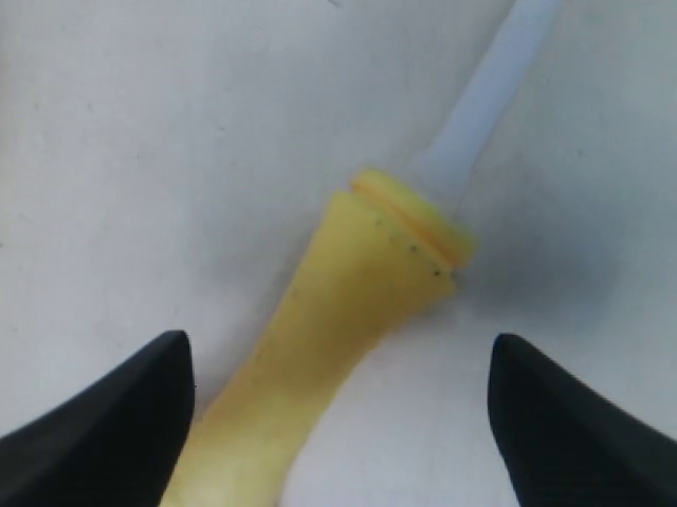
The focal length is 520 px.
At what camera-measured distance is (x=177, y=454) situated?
0.109 m

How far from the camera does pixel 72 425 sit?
0.077 m

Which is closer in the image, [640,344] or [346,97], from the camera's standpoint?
[640,344]

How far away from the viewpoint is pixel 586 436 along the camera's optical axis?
77 millimetres

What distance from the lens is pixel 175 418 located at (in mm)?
107

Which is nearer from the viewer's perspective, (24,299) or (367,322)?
(367,322)

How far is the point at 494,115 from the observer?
16.4 cm

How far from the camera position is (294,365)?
12.5 centimetres

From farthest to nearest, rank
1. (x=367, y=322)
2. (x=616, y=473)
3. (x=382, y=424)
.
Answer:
(x=382, y=424) → (x=367, y=322) → (x=616, y=473)

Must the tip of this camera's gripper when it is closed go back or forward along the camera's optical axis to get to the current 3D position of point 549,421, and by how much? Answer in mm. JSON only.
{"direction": "back", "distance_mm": 30}

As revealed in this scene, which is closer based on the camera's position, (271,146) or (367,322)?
(367,322)

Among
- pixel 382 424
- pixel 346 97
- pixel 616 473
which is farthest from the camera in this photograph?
pixel 346 97

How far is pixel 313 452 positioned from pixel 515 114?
4.66 inches

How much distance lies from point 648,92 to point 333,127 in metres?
0.097

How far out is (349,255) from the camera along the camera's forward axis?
0.419ft

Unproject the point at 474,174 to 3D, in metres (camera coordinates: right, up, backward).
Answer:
(0.042, 0.017, -0.161)

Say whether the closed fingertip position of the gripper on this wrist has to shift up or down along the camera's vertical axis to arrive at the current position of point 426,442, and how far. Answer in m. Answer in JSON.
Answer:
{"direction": "down", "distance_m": 0.028}

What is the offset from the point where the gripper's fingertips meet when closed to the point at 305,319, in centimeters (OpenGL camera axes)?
(-0.9, 1.0, -0.7)

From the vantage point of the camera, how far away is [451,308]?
154 millimetres

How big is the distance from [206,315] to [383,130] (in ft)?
0.262

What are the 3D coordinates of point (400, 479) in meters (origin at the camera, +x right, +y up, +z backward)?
(0.018, -0.070, -0.146)

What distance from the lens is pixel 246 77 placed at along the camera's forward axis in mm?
174

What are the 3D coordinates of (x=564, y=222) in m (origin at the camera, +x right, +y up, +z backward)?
(0.067, 0.002, -0.156)

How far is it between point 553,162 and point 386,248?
68mm

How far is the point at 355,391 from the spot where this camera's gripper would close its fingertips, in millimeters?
36

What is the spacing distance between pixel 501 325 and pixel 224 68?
0.121 meters

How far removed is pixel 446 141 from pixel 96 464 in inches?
5.02
